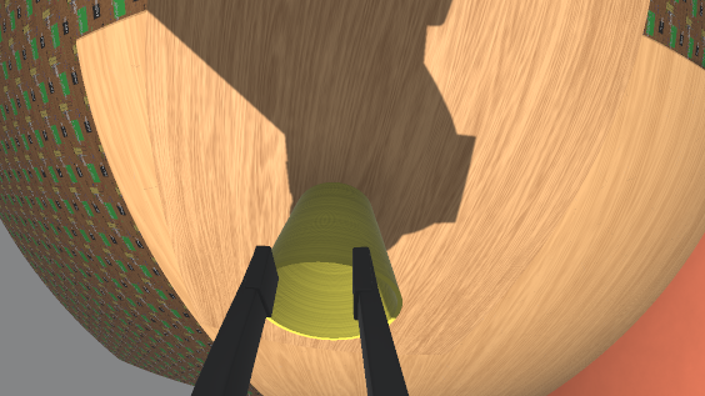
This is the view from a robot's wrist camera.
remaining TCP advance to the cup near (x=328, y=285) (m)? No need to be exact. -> About 0.05 m along the axis.
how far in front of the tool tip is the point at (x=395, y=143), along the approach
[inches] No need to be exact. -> 4 in.
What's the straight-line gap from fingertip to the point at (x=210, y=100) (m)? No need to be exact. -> That's about 0.13 m.
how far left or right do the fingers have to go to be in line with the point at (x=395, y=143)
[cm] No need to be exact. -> From here, 5 cm right.
